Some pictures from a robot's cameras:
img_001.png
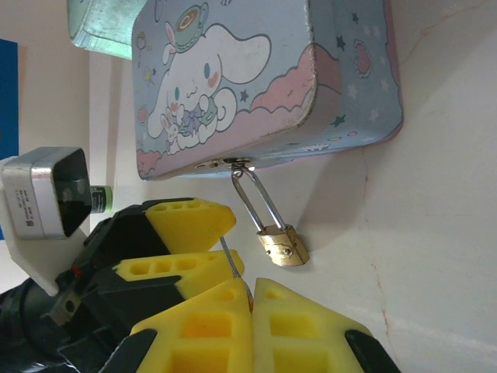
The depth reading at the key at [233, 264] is 0.159 m.
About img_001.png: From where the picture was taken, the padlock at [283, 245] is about 0.196 m away.
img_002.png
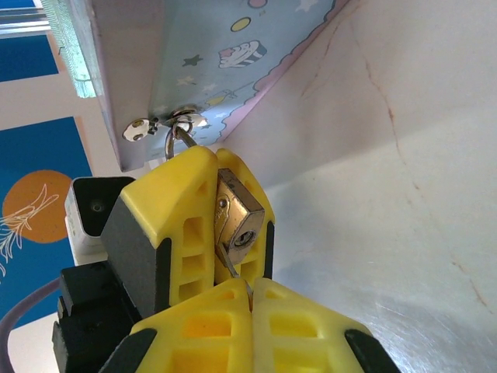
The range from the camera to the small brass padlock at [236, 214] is 0.107 m.
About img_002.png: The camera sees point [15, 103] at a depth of 0.678 m.
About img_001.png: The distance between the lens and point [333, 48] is 0.113 m.
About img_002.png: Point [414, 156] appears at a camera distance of 0.089 m.
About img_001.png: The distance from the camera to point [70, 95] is 0.698 m.
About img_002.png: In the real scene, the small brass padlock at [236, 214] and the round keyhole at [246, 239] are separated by 0.013 m, point to point.
